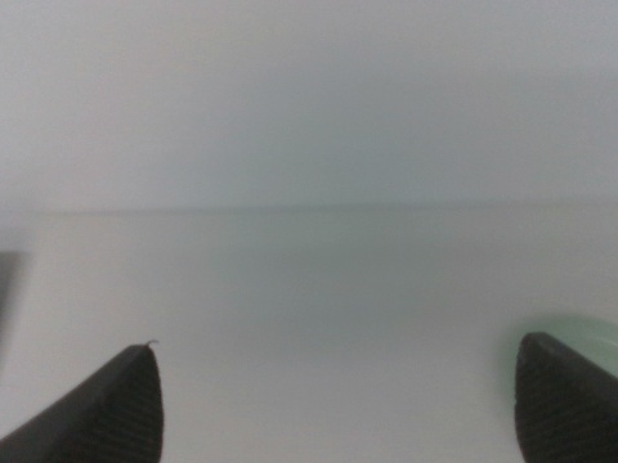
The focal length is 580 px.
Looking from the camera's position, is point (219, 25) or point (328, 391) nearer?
point (328, 391)

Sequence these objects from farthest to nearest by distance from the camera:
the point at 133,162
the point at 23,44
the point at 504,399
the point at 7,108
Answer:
the point at 133,162 → the point at 7,108 → the point at 23,44 → the point at 504,399

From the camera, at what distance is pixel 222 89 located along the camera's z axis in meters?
0.59

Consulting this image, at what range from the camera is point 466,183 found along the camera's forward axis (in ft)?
2.32

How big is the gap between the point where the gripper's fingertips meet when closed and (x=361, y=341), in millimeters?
442

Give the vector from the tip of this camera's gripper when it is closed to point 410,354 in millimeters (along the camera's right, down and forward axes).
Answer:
(87, 86, 422)

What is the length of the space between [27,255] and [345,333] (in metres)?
0.35

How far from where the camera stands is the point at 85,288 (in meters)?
0.59

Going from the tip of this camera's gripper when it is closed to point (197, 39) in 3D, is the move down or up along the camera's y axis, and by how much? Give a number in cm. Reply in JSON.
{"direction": "up", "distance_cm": 21.1}

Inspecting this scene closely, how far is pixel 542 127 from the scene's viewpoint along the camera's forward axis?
0.66 metres

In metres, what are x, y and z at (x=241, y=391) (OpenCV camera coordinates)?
(-0.058, 0.139, 0.507)

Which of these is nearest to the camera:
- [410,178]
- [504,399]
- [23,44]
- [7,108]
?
[504,399]

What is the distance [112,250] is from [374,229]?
0.29m

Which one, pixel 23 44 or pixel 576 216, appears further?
pixel 576 216

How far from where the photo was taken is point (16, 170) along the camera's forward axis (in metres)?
0.64

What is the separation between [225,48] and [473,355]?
14.74 inches

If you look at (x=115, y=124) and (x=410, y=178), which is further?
(x=410, y=178)

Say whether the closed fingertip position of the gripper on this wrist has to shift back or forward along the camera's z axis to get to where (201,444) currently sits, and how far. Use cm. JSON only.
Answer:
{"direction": "forward", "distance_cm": 35.2}

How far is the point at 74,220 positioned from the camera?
0.67m

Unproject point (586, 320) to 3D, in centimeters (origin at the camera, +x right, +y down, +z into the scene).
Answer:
(27.4, 8.9, 57.0)

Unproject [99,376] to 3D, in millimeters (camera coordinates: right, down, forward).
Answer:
(-36, 25, 102)

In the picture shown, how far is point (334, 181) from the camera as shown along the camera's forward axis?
2.257 feet

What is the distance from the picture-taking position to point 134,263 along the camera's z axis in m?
0.62

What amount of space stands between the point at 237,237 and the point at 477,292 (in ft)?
0.88

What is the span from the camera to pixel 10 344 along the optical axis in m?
0.54

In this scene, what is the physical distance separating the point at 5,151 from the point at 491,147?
530mm

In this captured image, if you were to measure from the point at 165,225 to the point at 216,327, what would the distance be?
0.16 metres
